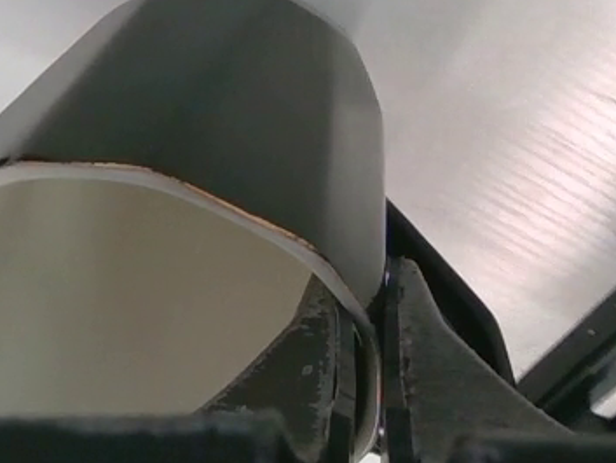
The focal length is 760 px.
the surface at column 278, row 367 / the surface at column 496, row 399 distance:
1 inch
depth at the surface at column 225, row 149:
4 inches
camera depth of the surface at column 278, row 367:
4 inches
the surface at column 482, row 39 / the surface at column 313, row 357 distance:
6 inches
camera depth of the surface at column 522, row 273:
10 inches
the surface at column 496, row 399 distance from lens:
3 inches
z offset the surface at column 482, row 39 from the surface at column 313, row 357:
4 inches
